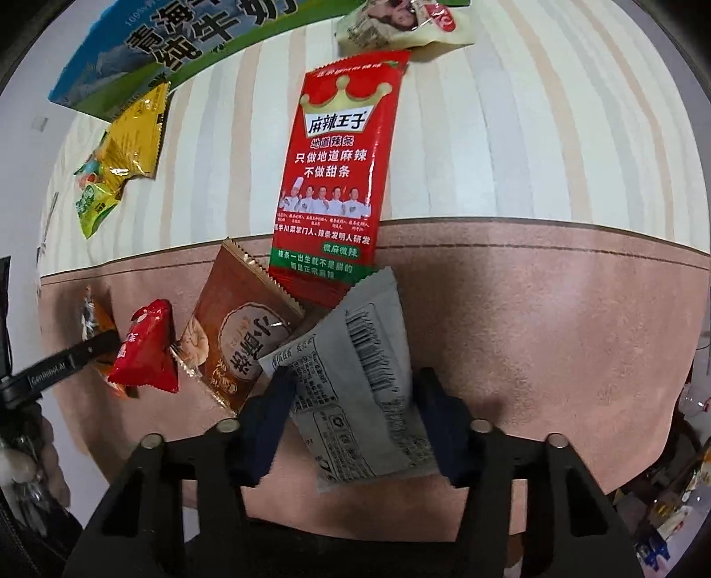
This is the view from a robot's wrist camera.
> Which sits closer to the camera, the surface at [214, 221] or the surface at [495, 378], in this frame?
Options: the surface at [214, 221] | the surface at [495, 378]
the surface at [495, 378]
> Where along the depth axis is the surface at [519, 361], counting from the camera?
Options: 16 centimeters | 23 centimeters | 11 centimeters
11 centimeters
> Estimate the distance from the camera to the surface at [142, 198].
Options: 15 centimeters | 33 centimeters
15 centimeters
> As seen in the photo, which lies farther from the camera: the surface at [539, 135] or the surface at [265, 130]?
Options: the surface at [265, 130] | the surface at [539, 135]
the surface at [265, 130]
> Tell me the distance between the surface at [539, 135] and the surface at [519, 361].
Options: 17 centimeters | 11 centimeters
11 centimeters
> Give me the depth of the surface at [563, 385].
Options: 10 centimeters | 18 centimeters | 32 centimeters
10 centimeters
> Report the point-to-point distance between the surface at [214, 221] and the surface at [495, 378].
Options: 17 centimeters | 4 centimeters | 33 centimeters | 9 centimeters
17 centimeters
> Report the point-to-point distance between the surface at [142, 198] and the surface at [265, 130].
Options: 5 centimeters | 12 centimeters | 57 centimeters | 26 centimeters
12 centimeters
